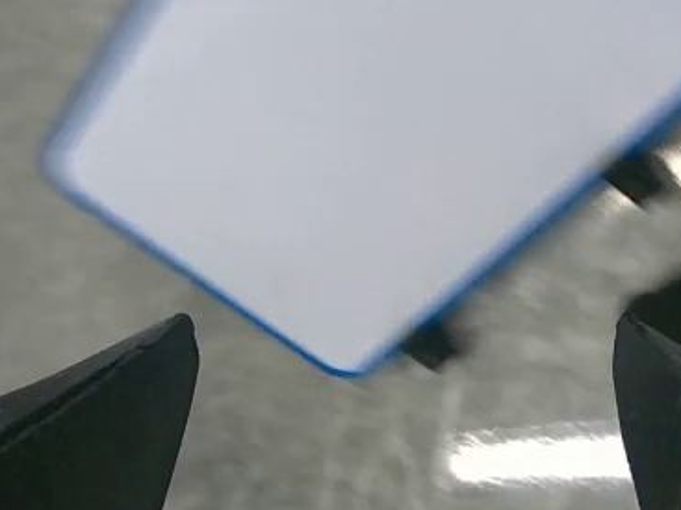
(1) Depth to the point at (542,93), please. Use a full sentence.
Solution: The point at (542,93) is at a depth of 12.7 inches.
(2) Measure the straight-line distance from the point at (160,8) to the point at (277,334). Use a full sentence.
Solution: The segment joining the point at (160,8) and the point at (277,334) has a length of 7.5 inches.
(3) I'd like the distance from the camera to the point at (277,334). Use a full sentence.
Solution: In camera coordinates, the point at (277,334) has a depth of 17.0 inches.
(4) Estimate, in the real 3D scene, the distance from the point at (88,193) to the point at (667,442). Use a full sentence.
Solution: Going straight from the point at (88,193) to the point at (667,442) covers 13.9 inches.
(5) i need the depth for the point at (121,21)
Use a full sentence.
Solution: The estimated depth of the point at (121,21) from the camera is 24.8 inches.
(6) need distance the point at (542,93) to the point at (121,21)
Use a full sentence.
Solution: A straight line from the point at (542,93) to the point at (121,21) would be 17.0 inches long.
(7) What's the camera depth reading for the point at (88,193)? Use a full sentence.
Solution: From where the picture was taken, the point at (88,193) is about 15.9 inches away.
